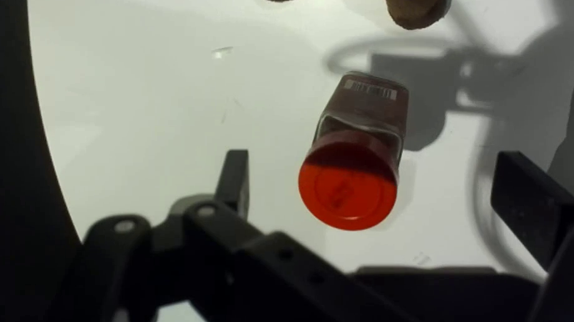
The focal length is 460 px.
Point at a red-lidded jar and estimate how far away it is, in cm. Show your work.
Location: (349, 168)
Edge pixels: (313, 140), (398, 163)
Apparent span = sqrt((398 - 313)^2 + (163 - 140)^2) = 88 px
True span: about 3.8 cm
Distance from the camera = focal length * true span / apparent span = 460 * 3.8 / 88 = 19.9 cm
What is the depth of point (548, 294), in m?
0.078
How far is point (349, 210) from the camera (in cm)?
20.1
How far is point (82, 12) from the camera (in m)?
0.333
